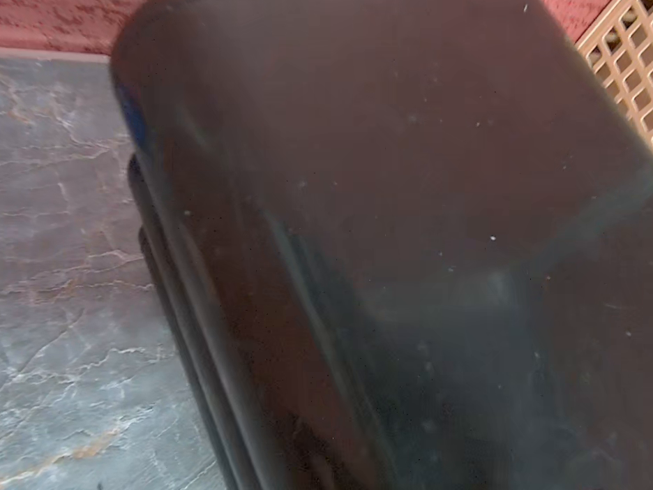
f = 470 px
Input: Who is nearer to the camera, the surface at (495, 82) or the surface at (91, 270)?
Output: surface at (495, 82)
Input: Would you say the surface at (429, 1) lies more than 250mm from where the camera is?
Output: no
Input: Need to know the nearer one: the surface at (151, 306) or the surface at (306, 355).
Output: surface at (306, 355)
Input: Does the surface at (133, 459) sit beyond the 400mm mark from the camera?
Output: no
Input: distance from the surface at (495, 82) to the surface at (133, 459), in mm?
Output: 247
